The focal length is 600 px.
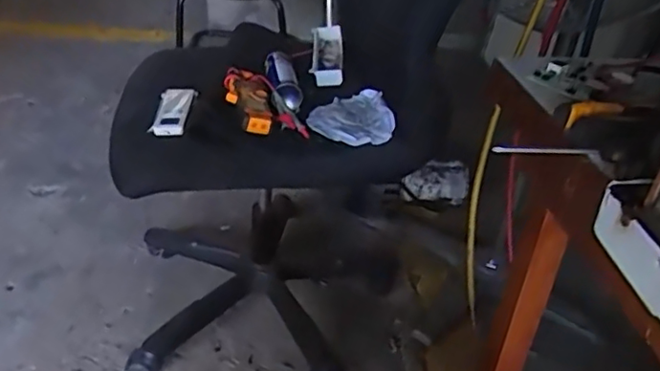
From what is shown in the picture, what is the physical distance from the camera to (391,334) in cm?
131.7

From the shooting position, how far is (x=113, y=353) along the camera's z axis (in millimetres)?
1205

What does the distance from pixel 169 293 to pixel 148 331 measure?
4.64 inches

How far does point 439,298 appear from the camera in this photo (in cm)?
137.0

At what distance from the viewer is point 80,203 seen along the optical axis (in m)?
1.60

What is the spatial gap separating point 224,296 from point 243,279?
0.180ft

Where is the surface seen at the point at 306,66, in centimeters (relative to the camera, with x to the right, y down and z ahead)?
(-4.5, -22.6, 113.0)

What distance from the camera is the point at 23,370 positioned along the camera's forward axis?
1.15 metres

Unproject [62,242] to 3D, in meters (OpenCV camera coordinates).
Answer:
(-0.678, 0.144, 1.493)

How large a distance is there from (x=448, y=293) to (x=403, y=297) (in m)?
0.10

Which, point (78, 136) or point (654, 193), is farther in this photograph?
point (78, 136)

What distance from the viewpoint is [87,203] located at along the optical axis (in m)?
1.59

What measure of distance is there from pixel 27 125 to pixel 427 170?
1.29 meters

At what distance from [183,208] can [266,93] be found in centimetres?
72.6

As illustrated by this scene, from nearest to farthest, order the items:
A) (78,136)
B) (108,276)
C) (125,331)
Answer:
(125,331) → (108,276) → (78,136)

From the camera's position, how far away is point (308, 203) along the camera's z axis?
5.175 ft

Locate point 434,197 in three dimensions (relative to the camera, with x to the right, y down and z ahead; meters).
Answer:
(0.292, 0.033, 1.668)

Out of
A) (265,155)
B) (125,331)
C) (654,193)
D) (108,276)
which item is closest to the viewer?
(654,193)

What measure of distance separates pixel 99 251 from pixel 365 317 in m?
0.68

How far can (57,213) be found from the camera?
158.1 cm

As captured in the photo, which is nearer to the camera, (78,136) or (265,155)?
(265,155)

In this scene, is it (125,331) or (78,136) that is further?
(78,136)

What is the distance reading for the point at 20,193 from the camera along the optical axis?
5.402 ft
